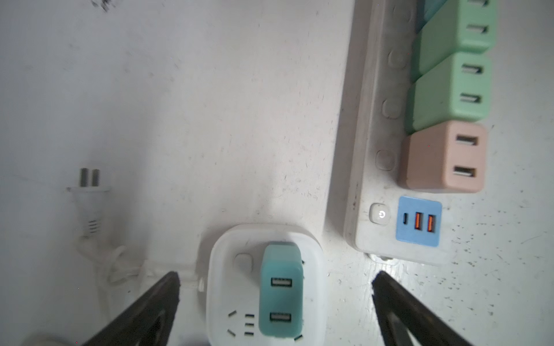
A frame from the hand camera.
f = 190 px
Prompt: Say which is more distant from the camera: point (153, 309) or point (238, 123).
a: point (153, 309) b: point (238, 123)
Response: b

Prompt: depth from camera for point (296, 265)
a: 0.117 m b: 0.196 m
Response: a

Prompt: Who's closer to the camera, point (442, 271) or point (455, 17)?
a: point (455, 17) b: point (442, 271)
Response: a

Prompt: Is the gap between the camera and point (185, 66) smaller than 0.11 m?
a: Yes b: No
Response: b

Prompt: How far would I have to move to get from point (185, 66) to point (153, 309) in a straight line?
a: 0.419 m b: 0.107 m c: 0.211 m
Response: c

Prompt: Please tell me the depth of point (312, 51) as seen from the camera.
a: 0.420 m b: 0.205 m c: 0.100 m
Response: b

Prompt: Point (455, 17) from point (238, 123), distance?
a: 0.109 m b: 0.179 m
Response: b

